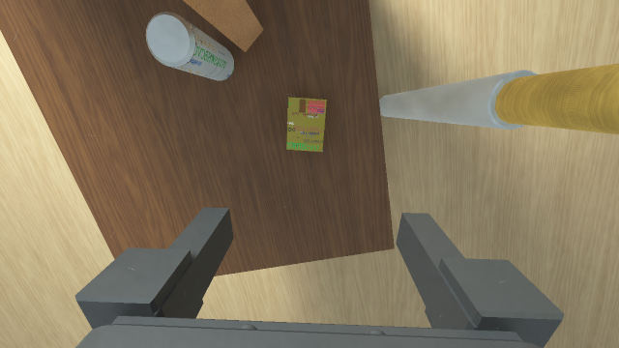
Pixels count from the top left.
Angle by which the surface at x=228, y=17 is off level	90°
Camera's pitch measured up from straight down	16°
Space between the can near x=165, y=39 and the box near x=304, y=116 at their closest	10.0 cm
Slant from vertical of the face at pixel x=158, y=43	90°
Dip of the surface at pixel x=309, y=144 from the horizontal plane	0°
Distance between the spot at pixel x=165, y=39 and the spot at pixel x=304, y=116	19.5 cm
